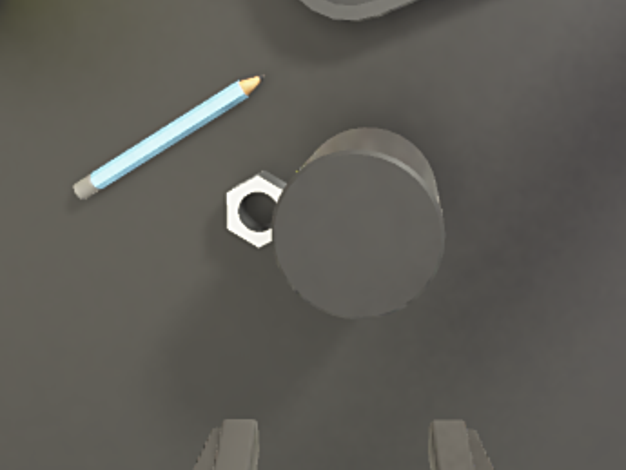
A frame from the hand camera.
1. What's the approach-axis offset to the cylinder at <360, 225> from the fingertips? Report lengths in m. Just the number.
0.090
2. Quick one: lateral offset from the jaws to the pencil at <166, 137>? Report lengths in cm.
left 7.3
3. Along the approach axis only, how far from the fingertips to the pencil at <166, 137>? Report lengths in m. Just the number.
0.159
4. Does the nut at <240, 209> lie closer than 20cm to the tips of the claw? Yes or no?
yes
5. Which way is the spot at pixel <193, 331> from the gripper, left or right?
left
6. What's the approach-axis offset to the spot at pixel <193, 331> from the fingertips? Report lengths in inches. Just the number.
5.5
